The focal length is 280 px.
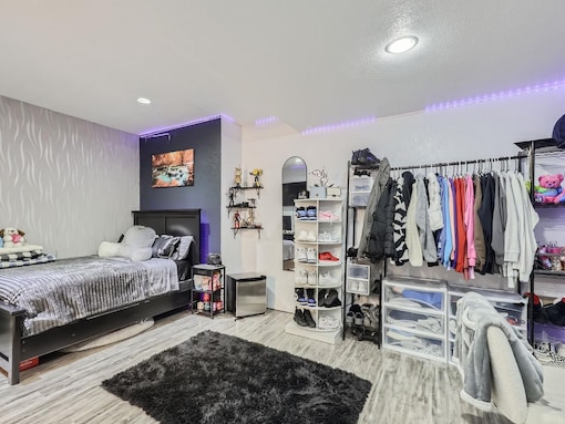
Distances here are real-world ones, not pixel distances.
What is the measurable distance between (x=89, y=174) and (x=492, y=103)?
196 inches

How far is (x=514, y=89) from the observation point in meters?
2.76

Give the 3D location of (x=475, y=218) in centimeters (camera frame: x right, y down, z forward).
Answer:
(165, 7, 256)

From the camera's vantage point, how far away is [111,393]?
192 centimetres

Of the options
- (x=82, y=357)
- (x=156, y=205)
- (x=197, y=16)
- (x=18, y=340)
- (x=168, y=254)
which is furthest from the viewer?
(x=156, y=205)

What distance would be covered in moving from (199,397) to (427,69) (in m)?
3.05

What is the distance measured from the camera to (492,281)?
2.83 meters

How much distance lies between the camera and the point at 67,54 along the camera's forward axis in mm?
2253

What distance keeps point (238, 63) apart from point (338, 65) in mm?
784

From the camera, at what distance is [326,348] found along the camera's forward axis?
283 centimetres

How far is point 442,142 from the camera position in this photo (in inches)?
122

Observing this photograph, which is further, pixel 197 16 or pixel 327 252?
pixel 327 252

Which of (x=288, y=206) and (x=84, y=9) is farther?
(x=288, y=206)

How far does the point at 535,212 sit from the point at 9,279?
4.65 meters

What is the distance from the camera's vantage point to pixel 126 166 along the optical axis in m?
4.44

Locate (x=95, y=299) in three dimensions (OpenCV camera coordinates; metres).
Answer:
(-1.84, 0.86, 2.58)

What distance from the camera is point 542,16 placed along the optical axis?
70.7 inches

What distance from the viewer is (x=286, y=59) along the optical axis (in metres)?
2.16

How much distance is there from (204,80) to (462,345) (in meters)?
2.98

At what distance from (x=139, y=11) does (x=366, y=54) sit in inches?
61.2

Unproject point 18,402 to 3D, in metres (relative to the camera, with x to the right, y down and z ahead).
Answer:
(-1.86, 1.34, 1.78)

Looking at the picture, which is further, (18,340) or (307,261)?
(307,261)

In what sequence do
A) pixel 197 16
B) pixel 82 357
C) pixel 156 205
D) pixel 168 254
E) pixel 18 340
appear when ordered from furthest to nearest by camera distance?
pixel 156 205 > pixel 168 254 > pixel 82 357 > pixel 18 340 > pixel 197 16
